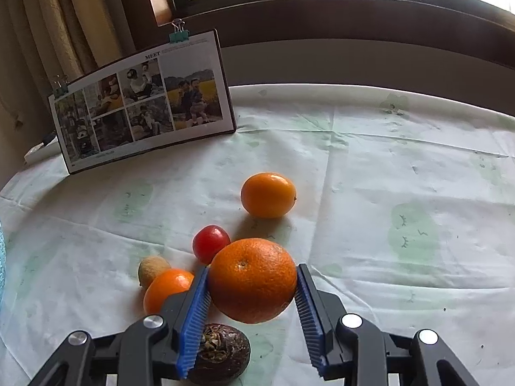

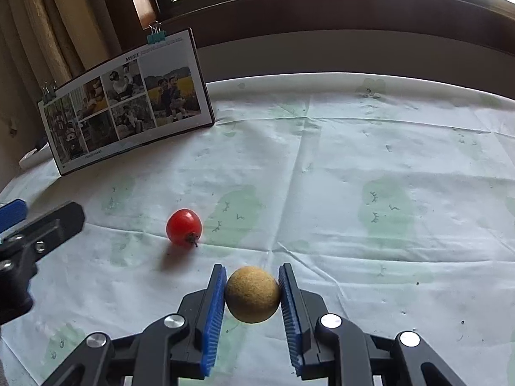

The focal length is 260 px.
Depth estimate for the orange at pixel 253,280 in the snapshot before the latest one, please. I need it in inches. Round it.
Measured from the camera, the orange at pixel 253,280 in the snapshot before the latest one is 4 inches away.
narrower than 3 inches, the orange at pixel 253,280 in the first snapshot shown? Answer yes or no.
Yes.
